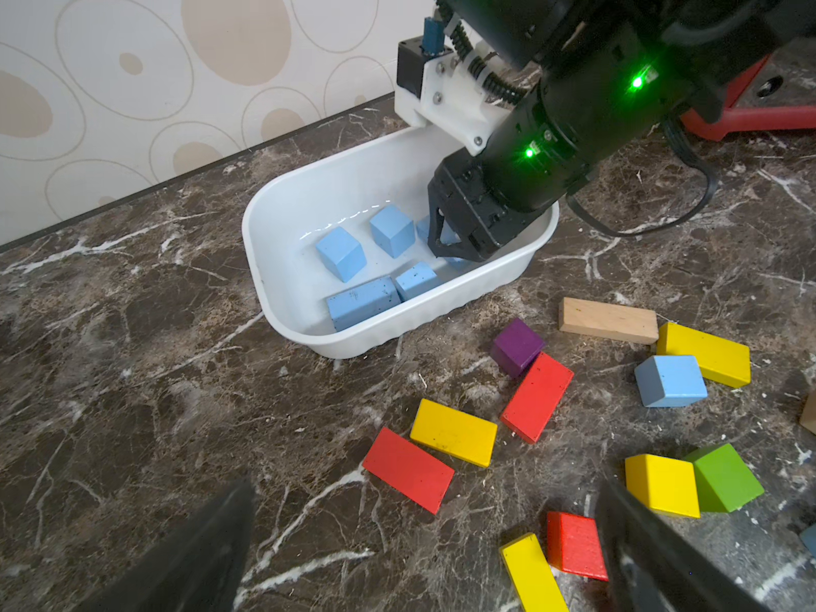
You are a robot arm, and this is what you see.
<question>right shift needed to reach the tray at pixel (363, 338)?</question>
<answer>no</answer>
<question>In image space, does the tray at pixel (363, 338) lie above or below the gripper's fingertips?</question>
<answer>Above.</answer>
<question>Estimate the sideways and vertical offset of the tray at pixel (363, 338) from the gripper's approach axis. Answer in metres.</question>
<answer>Left 0.046 m, down 0.048 m.</answer>
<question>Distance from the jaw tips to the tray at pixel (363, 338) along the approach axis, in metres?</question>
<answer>About 0.154 m.</answer>
